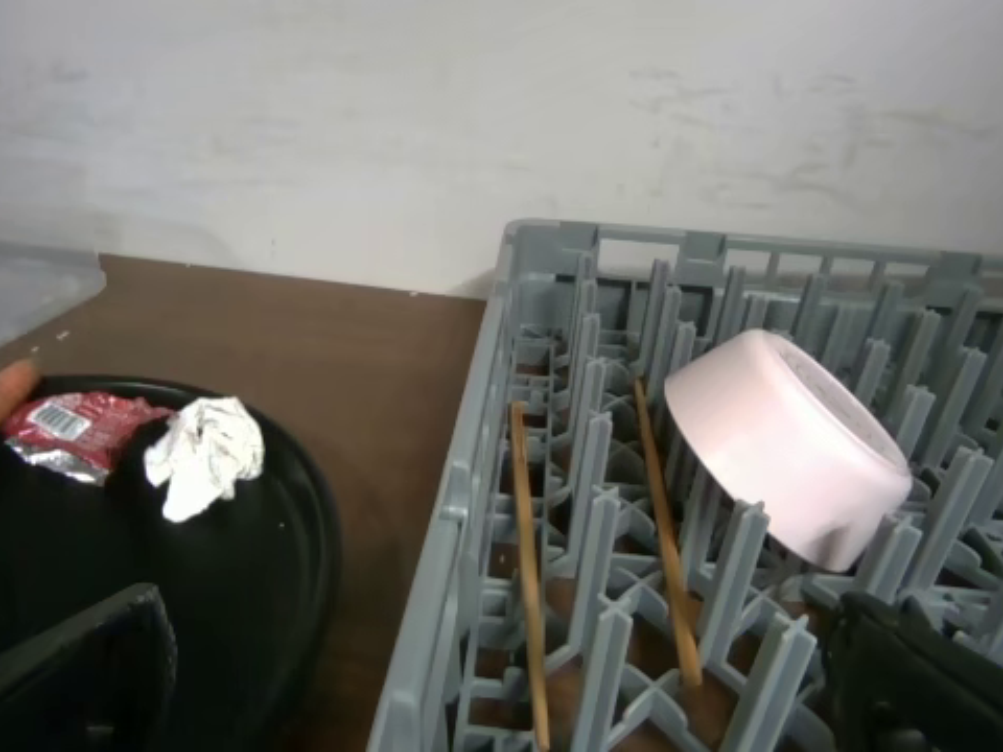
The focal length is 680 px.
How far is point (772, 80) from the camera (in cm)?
51.7
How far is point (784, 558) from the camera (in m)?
0.34
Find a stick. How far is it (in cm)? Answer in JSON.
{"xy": [521, 502], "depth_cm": 36.0}
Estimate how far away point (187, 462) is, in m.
0.37
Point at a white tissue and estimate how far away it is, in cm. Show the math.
Position in the image: (205, 456)
Opposite edges: (181, 409), (224, 498)
Span in pixels = √((224 - 181)² + (498 - 409)²) = 99 px
Real span ≈ 5.8 cm
Distance from the camera = focal length × real span / span in pixels = 680 × 5.8 / 99 = 39.8 cm
